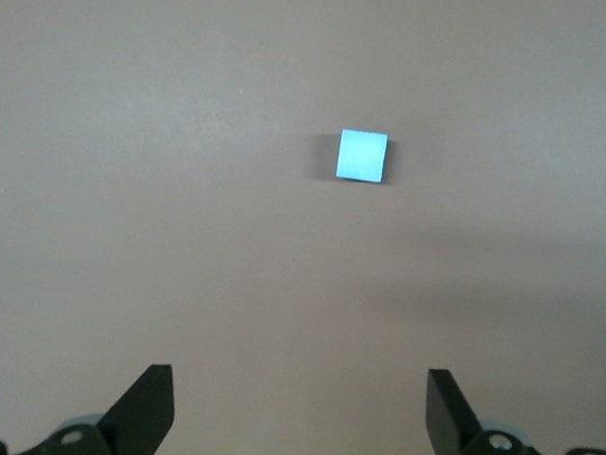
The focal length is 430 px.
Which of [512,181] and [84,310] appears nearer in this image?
[512,181]

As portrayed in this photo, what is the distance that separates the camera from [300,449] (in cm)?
68.0

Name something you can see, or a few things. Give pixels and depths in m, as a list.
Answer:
- blue block [362,157]: 0.559 m

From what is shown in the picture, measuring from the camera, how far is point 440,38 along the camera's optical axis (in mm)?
589

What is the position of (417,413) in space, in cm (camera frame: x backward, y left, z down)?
(-65.8, -17.8, 28.9)

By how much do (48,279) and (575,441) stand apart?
852mm

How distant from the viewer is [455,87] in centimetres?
59.5

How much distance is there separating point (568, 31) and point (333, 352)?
1.866ft

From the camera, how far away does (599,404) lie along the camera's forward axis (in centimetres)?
63.6

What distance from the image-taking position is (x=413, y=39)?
0.591 m

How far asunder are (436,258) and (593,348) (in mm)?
282

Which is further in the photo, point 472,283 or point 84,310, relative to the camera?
point 84,310

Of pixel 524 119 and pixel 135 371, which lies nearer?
pixel 524 119

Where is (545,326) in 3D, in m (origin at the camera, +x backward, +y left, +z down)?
(-0.627, -0.366, 0.149)

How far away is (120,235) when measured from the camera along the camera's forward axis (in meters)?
0.656

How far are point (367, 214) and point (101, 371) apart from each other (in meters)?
0.477

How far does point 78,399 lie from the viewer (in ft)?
2.274

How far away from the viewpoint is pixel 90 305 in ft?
2.208
